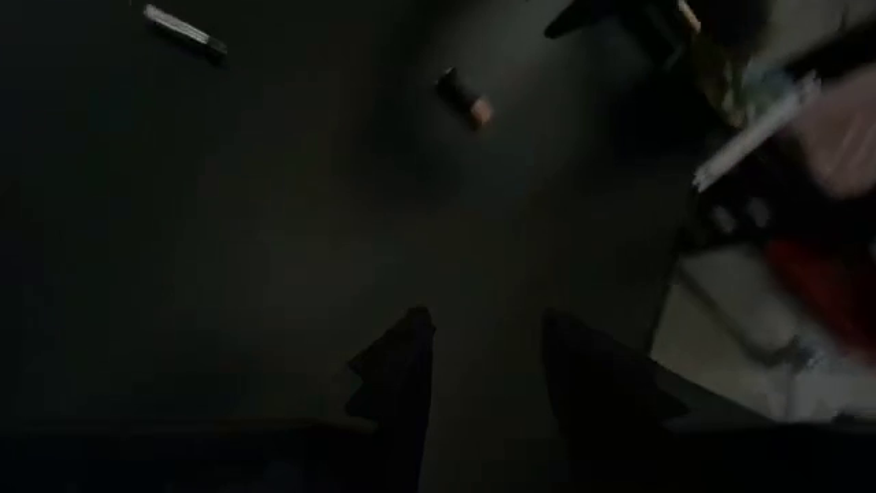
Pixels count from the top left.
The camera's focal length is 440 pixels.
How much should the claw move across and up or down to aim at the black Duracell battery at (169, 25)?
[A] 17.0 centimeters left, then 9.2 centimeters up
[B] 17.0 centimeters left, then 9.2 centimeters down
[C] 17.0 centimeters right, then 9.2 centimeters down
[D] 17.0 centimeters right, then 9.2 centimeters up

A

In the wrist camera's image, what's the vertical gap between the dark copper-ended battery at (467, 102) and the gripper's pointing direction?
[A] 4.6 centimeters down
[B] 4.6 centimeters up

B

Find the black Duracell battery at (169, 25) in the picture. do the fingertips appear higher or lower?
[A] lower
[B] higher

A

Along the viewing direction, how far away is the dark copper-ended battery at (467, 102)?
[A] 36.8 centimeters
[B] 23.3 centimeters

A

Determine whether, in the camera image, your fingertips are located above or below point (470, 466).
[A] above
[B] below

A

